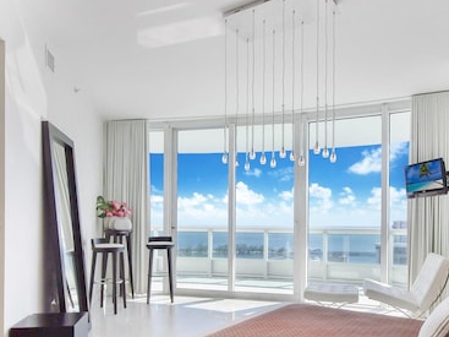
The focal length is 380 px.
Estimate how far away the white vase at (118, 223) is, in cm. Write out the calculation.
Edges: (103, 223), (132, 224)
Physical size ~ 39.2 cm
Apparent size = sqrt((132 - 103)**2 + (224 - 223)**2) = 29 px
Distance from the camera = focal length * physical size / apparent size = 380 * 39.2 / 29 = 513.7 cm
